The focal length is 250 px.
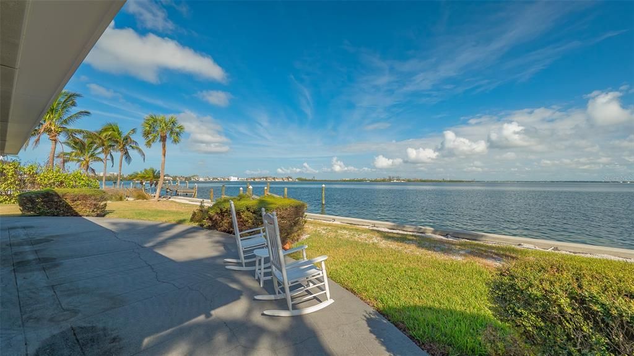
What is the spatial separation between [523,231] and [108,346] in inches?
673

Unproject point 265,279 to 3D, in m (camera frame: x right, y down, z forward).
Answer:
(-0.76, 1.52, 3.69)

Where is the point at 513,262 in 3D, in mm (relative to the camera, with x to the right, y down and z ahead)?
(1651, 713, 2068)

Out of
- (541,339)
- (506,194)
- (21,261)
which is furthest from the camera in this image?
(506,194)

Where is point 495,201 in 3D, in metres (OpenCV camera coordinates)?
(22.14, 2.92, 30.52)

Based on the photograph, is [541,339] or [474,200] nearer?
[541,339]

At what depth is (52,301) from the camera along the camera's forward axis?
2.83m

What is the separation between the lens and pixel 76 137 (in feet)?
66.0

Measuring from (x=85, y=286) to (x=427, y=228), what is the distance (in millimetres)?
10569

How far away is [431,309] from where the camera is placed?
9.89ft

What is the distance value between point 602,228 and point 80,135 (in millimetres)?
37407

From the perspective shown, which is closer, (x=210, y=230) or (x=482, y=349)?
(x=482, y=349)

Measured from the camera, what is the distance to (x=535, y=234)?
40.6 feet

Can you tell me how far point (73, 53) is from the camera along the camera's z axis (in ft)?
7.43

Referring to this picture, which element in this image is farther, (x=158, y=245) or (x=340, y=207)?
(x=340, y=207)

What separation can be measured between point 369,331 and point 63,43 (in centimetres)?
384

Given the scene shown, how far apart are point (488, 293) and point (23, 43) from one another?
4.49 m

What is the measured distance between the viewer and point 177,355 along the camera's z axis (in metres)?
2.04

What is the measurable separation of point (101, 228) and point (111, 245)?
2.74m

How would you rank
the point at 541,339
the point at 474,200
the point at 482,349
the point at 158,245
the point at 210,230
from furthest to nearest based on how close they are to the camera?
1. the point at 474,200
2. the point at 210,230
3. the point at 158,245
4. the point at 482,349
5. the point at 541,339

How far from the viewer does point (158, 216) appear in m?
10.9

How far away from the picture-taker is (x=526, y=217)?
1780 cm

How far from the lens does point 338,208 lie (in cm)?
2369
